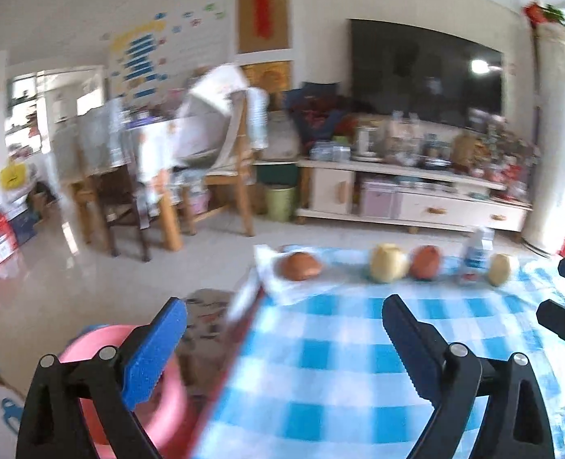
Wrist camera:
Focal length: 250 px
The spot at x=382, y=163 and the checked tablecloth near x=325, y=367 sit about 1.40 m from each other.
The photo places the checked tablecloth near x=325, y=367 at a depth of 0.32 m.
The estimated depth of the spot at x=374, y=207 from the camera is 1.47 m.
